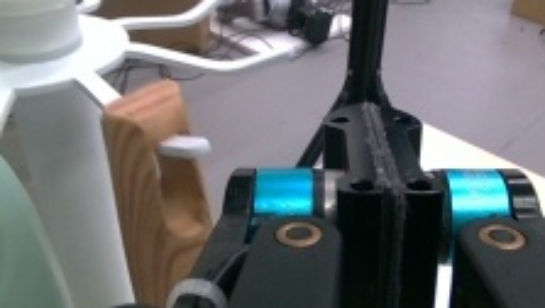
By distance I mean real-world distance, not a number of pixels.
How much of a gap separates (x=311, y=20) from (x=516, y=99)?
0.999 metres

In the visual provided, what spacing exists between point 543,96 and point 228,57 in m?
1.416

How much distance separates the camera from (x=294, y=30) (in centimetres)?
259.4

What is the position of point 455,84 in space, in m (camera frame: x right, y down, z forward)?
(0.820, -0.311, 2.293)

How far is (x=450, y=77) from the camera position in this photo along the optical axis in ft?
7.716

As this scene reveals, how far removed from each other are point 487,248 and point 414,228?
0.63 inches

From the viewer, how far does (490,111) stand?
209.8 centimetres

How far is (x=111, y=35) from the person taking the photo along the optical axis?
133 millimetres

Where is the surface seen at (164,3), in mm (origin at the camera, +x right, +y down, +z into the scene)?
(-462, -655, 2303)

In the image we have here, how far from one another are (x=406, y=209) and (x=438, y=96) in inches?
88.15

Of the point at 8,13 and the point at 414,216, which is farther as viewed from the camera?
the point at 8,13

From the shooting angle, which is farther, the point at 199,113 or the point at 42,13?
the point at 199,113

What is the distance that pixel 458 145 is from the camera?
2.745 ft

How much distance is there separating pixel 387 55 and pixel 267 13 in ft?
2.041

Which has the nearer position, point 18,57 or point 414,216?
point 414,216

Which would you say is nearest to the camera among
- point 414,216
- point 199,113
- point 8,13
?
point 414,216

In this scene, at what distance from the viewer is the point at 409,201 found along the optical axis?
8.2 cm

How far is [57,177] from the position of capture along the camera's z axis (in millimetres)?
141

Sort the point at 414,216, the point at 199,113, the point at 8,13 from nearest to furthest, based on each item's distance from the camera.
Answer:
1. the point at 414,216
2. the point at 8,13
3. the point at 199,113

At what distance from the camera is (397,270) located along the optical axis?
0.085 m

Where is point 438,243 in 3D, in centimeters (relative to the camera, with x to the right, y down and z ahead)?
(2.7, 1.4, 8.4)

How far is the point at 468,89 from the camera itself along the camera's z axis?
225.2cm

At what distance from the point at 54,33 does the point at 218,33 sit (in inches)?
100.97
